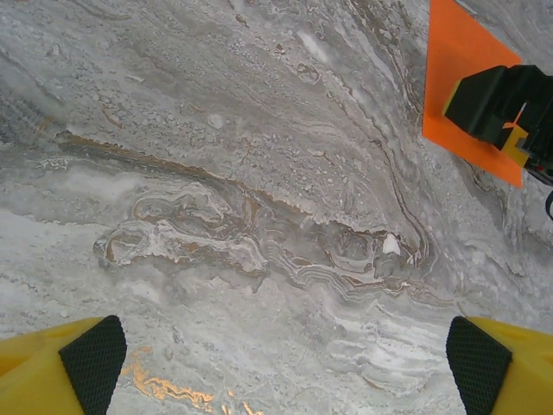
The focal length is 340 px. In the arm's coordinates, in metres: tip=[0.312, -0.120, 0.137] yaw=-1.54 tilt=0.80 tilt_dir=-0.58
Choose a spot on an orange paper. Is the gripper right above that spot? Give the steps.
Orange paper: pixel (463, 49)
Where the gripper would land: (177, 301)
Gap right in the image ≈ 0.316 m
Gap up in the image ≈ 0.274 m
Image right, in the arm's axes = (cos(yaw), sin(yaw)) = (cos(-1.54), sin(-1.54)) = (0.031, -1.000)
Image up, in the arm's axes = (-sin(yaw), cos(yaw)) = (1.000, 0.031)
Move = gap right · image right + gap up · image up = 0.316 · (0.031, -1.000) + 0.274 · (1.000, 0.031) = (0.284, -0.308) m
Target = tip + move = (0.312, -0.120) + (0.284, -0.308) = (0.596, -0.428) m
Distance to move = √(0.284² + (-0.308)²) = 0.419 m
Lined up (within 0.02 m)? 0.419 ≥ 0.02, so no
